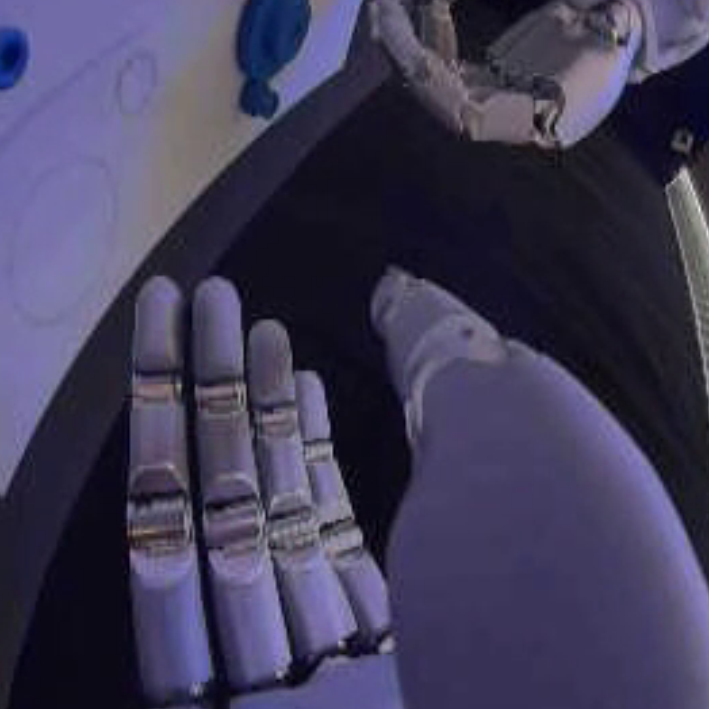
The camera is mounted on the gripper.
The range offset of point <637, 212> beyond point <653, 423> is 1.9 feet.
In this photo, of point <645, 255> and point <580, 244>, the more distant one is point <645, 255>.
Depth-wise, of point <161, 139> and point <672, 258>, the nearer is point <161, 139>.
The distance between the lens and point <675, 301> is 4.9 feet.
